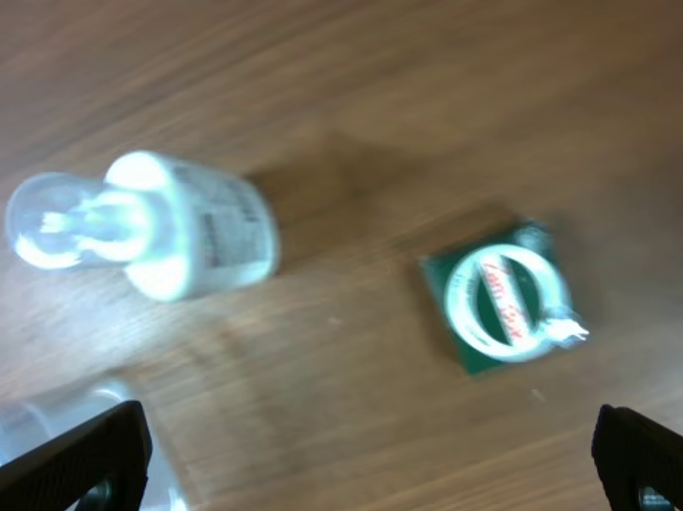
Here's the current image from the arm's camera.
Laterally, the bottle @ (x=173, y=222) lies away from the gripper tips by 3.1 in to the left.
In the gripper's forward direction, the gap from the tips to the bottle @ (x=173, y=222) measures 3.6 in.
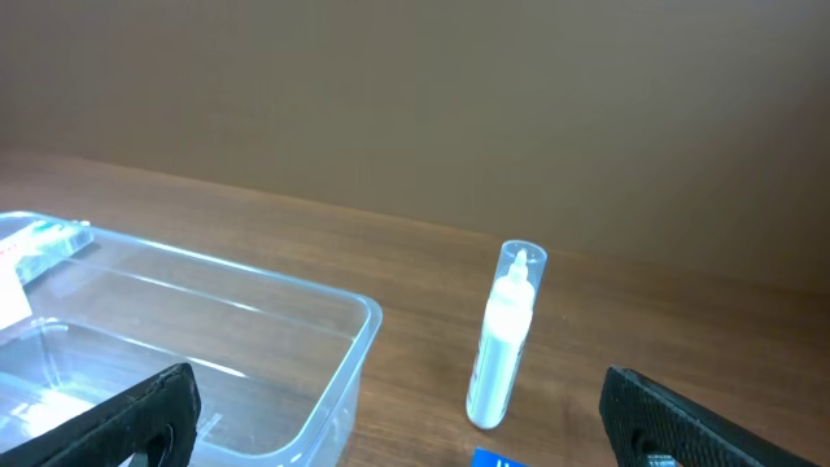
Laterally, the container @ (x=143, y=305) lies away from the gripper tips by 9.9 in to the left.
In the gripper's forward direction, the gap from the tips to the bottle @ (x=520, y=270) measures 6.4 in.
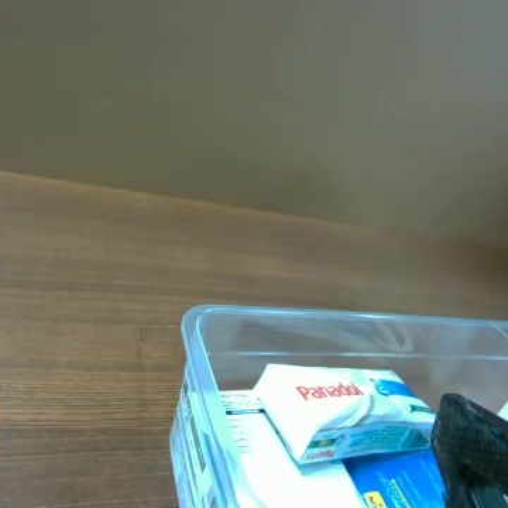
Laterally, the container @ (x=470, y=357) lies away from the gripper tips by 7.7 in to the right.
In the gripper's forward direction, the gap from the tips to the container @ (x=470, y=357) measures 8.2 in.
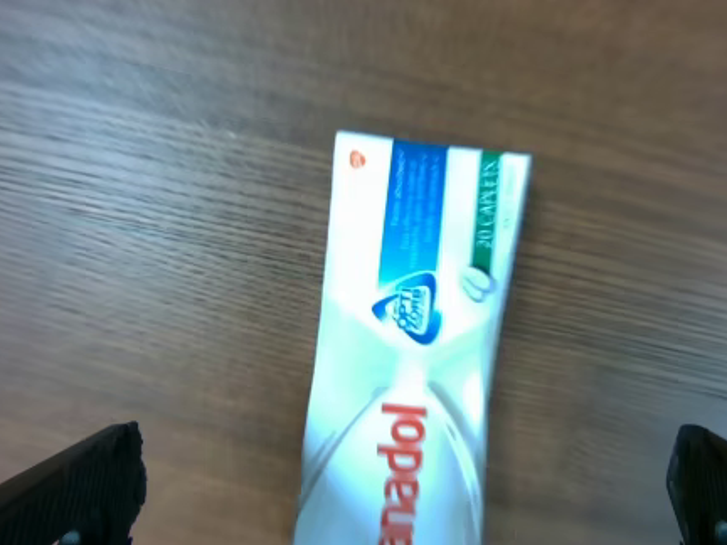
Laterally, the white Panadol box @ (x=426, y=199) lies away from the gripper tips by 0.2 in to the right.
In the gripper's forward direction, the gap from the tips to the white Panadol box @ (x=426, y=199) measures 2.5 in.
